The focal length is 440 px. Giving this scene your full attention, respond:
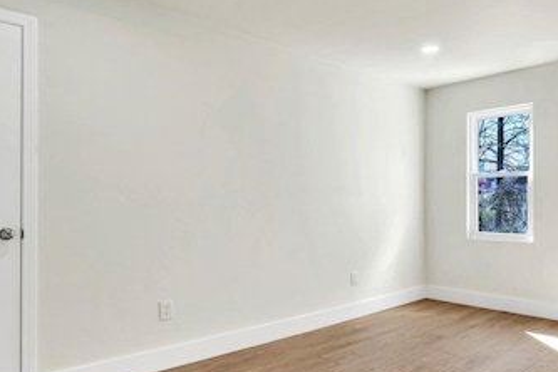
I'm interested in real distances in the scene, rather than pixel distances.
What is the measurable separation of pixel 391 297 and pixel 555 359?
6.58 feet

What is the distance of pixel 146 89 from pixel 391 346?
8.50 ft

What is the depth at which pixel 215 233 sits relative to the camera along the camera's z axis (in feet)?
11.6

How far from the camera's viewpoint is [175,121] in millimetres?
3396

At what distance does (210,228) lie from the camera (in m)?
3.51

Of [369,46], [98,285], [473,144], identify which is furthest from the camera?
[473,144]

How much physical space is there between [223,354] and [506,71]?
12.4 ft

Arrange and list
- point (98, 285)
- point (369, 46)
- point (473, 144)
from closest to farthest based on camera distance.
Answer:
point (98, 285) < point (369, 46) < point (473, 144)

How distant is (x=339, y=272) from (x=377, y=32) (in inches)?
86.0

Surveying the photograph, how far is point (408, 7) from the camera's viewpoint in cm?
304

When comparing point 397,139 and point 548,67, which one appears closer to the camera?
point 548,67

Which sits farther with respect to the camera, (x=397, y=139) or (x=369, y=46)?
(x=397, y=139)

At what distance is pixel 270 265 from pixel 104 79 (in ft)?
5.85

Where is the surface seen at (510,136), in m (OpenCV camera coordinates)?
(2.47, -0.54, 4.39)

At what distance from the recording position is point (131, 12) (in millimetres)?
3280

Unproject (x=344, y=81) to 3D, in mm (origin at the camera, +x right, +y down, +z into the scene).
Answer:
(676, -1022, 4406)

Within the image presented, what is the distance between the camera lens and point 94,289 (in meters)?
3.04

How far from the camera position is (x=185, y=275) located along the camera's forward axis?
3368mm

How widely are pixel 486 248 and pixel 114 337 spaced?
3.55 meters

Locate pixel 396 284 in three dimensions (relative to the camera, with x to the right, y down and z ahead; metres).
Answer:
(1.33, 1.10, 4.76)

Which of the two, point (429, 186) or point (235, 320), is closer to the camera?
point (235, 320)

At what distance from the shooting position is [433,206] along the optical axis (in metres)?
5.04

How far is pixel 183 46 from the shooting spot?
3.46 metres
